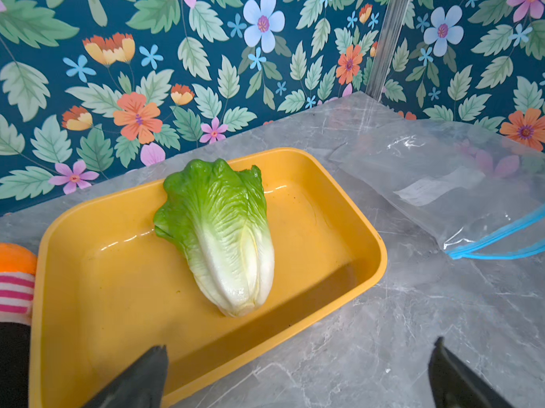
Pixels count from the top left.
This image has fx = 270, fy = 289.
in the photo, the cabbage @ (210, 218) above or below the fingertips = above
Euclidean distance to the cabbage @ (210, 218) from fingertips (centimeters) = 24
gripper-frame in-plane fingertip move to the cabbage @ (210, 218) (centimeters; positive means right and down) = [-10, 6]
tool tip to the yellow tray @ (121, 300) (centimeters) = 32
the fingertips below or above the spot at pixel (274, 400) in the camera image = above
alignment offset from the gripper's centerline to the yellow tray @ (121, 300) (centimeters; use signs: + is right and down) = [-22, 15]
